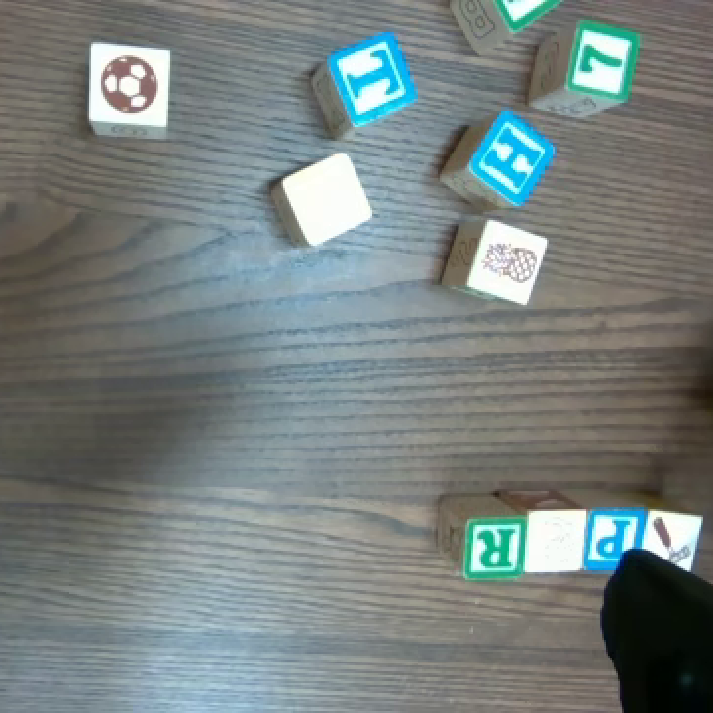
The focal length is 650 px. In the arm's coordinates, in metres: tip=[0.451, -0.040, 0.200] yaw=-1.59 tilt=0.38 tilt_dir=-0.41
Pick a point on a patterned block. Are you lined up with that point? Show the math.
Patterned block: pixel (496, 258)
Going straight down, the gripper lands at: (191, 383)
Offset right in the image ≈ 0.130 m
Offset up in the image ≈ 0.059 m
Image right, in the arm's axes = (cos(yaw), sin(yaw)) = (cos(-1.59), sin(-1.59)) = (-0.019, -1.000)
Image up, in the arm's axes = (-sin(yaw), cos(yaw)) = (1.000, -0.019)
Move = offset right * image right + offset up * image up = 0.130 * (-0.019, -1.000) + 0.059 * (1.000, -0.019) = (0.057, -0.131) m
Goal = tip + move = (0.451, -0.040) + (0.057, -0.131) = (0.508, -0.171) m
Length of the move = sqrt(0.057^2 + (-0.131)^2) = 0.143 m
Lined up (within 0.02 m)? 0.143 >= 0.02, so no
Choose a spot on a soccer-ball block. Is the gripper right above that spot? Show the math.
Soccer-ball block: pixel (129, 90)
Going straight down, the gripper lands at: (191, 383)
Offset right in the image ≈ -0.026 m
Offset up in the image ≈ 0.120 m
Image right, in the arm's axes = (cos(yaw), sin(yaw)) = (cos(-1.59), sin(-1.59)) = (-0.019, -1.000)
Image up, in the arm's axes = (-sin(yaw), cos(yaw)) = (1.000, -0.019)
Move = offset right * image right + offset up * image up = -0.026 * (-0.019, -1.000) + 0.120 * (1.000, -0.019) = (0.120, 0.024) m
Goal = tip + move = (0.451, -0.040) + (0.120, 0.024) = (0.571, -0.016) m
Length of the move = sqrt(0.120^2 + 0.024^2) = 0.122 m
Lined up (within 0.02 m)? 0.122 >= 0.02, so no
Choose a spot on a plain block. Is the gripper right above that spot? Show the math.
Plain block: pixel (323, 199)
Going straight down, the gripper lands at: (191, 383)
Offset right in the image ≈ 0.052 m
Offset up in the image ≈ 0.081 m
Image right, in the arm's axes = (cos(yaw), sin(yaw)) = (cos(-1.59), sin(-1.59)) = (-0.019, -1.000)
Image up, in the arm's axes = (-sin(yaw), cos(yaw)) = (1.000, -0.019)
Move = offset right * image right + offset up * image up = 0.052 * (-0.019, -1.000) + 0.081 * (1.000, -0.019) = (0.080, -0.054) m
Goal = tip + move = (0.451, -0.040) + (0.080, -0.054) = (0.531, -0.094) m
Length of the move = sqrt(0.080^2 + (-0.054)^2) = 0.097 m
Lined up (within 0.02 m)? 0.097 >= 0.02, so no
